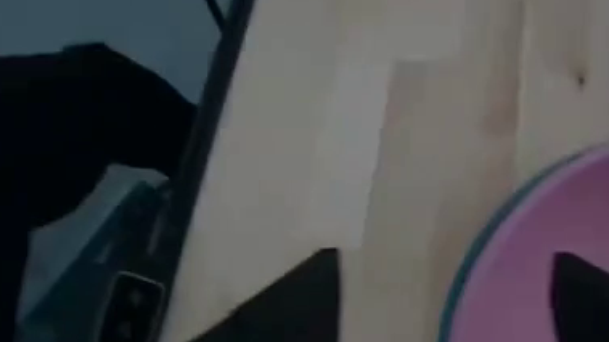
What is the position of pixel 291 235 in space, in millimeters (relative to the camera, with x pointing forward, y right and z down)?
(333, -7, 40)

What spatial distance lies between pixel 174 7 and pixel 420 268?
0.974ft

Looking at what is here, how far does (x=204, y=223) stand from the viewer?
357mm

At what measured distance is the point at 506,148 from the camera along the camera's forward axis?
12.12 inches

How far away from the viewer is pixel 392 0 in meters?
0.384

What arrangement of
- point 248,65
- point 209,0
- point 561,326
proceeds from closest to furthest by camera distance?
1. point 561,326
2. point 248,65
3. point 209,0

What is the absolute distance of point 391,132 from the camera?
0.339 m

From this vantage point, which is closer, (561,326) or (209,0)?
(561,326)

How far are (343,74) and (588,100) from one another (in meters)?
0.165

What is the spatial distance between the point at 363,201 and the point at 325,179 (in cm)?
3.1

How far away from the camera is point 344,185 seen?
33.5 centimetres

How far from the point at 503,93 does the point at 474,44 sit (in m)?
0.045

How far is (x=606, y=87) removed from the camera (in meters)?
0.301

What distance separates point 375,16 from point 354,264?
0.185 metres

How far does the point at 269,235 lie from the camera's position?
338mm

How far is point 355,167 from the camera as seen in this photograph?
1.107 ft

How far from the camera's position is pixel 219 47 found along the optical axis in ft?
1.358

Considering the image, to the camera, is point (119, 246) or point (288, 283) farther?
point (119, 246)

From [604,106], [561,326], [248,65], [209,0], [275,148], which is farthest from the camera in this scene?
[209,0]

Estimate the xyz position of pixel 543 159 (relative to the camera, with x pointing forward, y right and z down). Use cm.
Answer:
(29.8, 14.4, -0.7)

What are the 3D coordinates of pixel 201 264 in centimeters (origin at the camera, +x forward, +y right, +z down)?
(34.6, -6.4, 6.0)

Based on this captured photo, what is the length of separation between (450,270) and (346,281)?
6.2 cm
